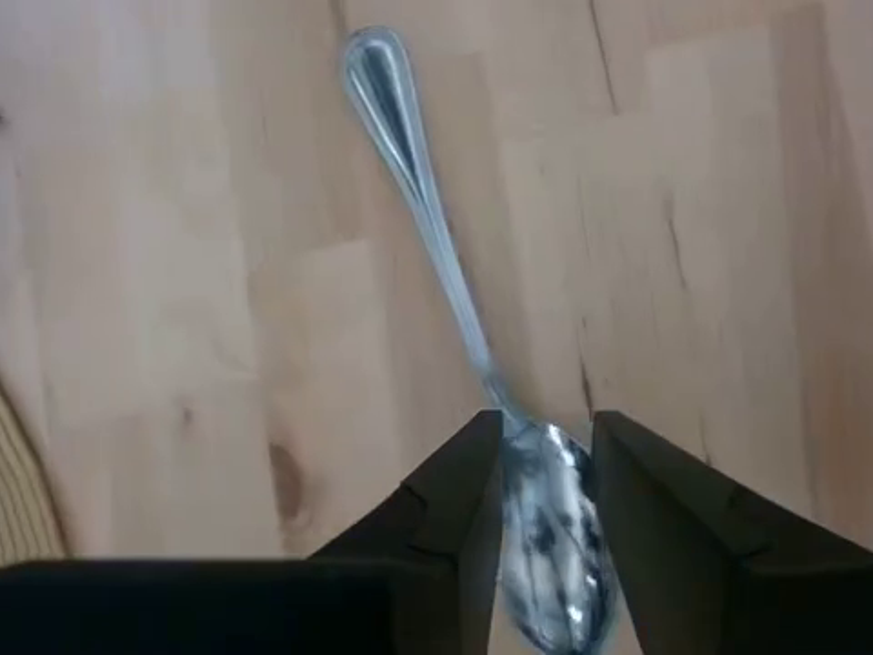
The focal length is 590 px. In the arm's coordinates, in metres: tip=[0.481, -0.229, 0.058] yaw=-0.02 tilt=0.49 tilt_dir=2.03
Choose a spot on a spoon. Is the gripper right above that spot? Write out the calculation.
Spoon: at (555, 528)
Going straight down, the gripper lands at: (577, 416)
Offset right in the image ≈ -0.004 m
Offset up in the image ≈ -0.026 m
Image right, in the arm's axes = (cos(yaw), sin(yaw)) = (cos(-0.02), sin(-0.02)) = (1.000, -0.020)
Image up, in the arm's axes = (-sin(yaw), cos(yaw)) = (0.020, 1.000)
Move = offset right × image right + offset up × image up = -0.004 × (1.000, -0.020) + (-0.026) × (0.020, 1.000) = (-0.005, -0.026) m
Goal = tip + move = (0.481, -0.229) + (-0.005, -0.026) = (0.476, -0.255) m
Distance to move = √((-0.005)² + (-0.026)²) = 0.026 m
Lined up (within 0.02 m)? 0.026 ≥ 0.02, so no
